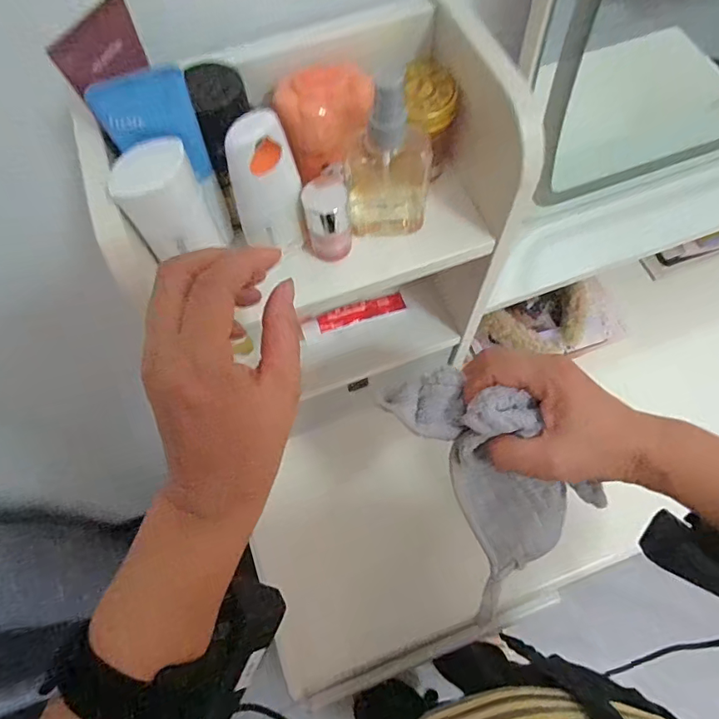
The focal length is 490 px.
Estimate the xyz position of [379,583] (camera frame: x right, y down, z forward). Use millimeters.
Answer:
(25, 274, 596)

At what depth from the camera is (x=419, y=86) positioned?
0.318m

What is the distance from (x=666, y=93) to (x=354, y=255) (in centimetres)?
68.6

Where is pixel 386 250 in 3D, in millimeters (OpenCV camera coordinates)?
(28, -111, 498)

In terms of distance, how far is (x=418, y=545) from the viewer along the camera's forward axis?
2.063ft

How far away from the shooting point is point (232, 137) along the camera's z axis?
254mm

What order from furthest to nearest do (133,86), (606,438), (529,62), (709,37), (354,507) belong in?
(709,37), (354,507), (529,62), (606,438), (133,86)

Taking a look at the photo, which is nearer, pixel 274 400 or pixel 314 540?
pixel 274 400

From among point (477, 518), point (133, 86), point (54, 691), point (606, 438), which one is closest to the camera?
point (54, 691)

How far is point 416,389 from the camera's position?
1.036 ft

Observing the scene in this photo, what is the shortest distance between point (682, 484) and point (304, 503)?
1.361 ft

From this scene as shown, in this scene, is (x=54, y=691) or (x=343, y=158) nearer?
(x=54, y=691)

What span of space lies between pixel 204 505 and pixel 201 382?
6.1cm

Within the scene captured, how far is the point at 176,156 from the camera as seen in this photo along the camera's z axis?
0.829 feet

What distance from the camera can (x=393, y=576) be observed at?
607 millimetres

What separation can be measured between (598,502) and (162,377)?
0.277 m

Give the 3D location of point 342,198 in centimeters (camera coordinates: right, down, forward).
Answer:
(-1.1, -10.2, 31.0)

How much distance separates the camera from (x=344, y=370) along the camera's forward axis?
0.504m

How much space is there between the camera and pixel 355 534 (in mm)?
612

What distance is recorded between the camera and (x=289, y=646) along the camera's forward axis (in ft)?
1.690

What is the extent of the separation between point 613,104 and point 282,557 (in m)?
0.944

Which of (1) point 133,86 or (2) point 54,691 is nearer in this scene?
(2) point 54,691

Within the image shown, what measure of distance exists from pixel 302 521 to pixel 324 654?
0.464 feet
